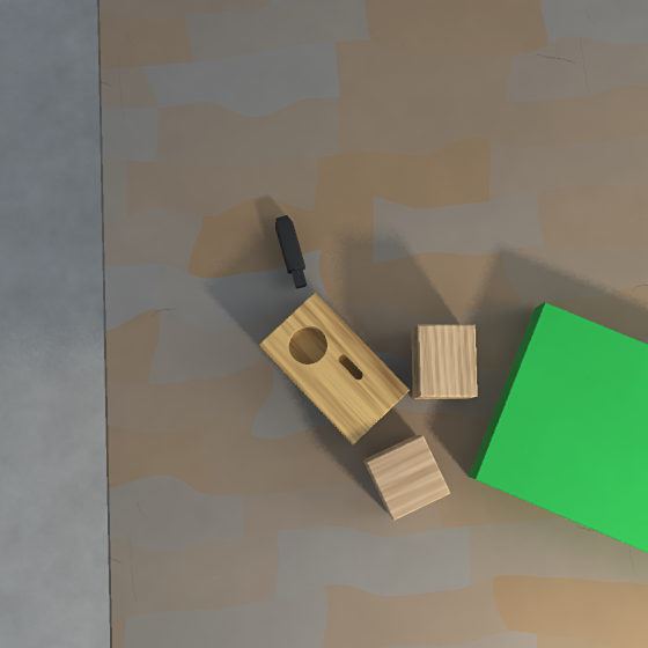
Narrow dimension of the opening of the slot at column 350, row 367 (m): 0.006 meters
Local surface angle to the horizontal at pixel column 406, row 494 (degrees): 0°
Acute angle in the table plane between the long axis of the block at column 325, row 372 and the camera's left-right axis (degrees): 46°
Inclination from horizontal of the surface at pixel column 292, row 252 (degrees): 0°
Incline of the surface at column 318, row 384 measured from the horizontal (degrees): 0°
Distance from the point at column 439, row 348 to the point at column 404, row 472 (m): 0.081 meters
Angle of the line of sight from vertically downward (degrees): 7°
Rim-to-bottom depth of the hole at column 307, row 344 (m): 0.012 meters
